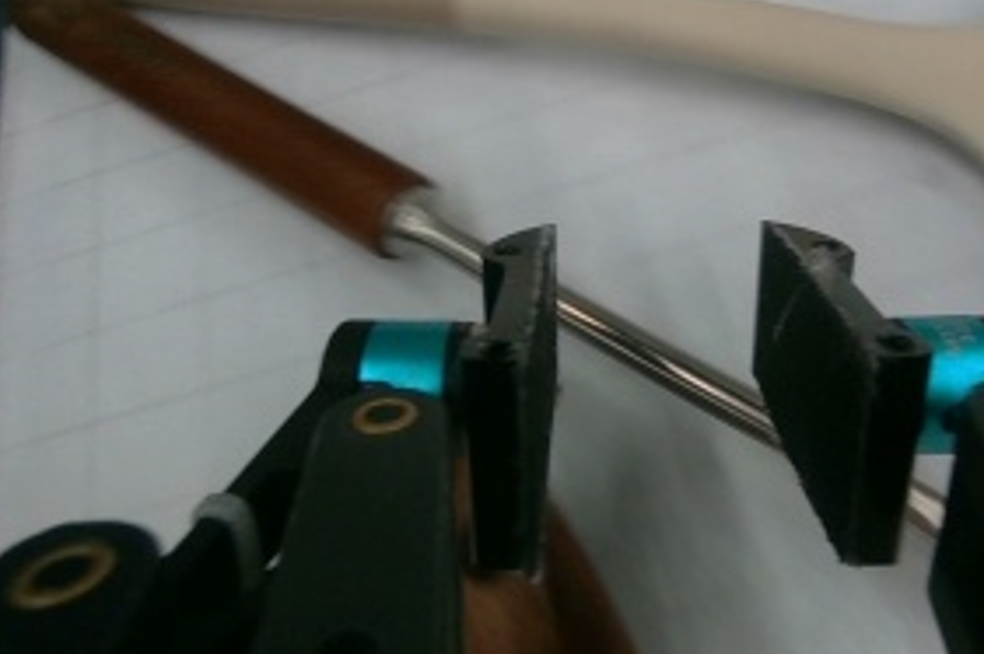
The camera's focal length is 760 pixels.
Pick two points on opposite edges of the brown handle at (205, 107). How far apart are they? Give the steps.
Real size ≈ 1.5 cm
Edges: (191, 134), (227, 70)
Size in pixels = sqrt((227 - 191)^2 + (134 - 70)^2) = 73 px
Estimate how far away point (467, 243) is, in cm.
13.7
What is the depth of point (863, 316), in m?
0.076
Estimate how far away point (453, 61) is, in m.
0.167
